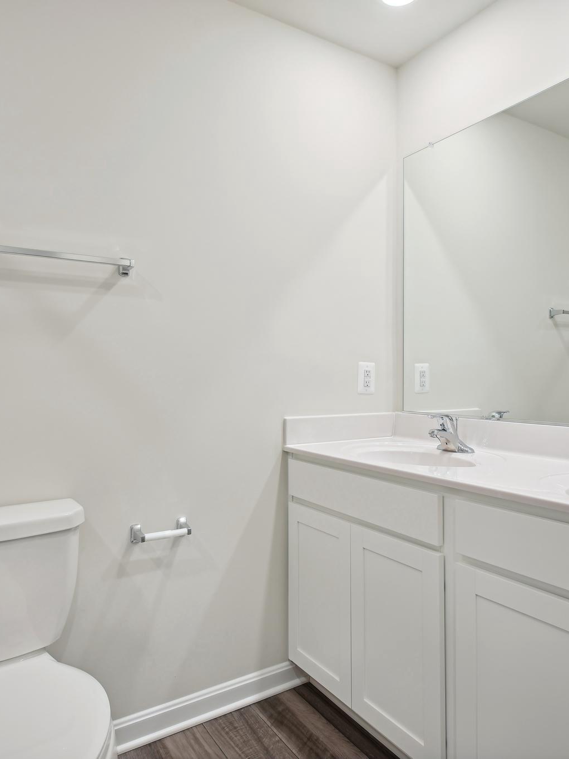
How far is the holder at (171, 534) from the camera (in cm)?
168.7
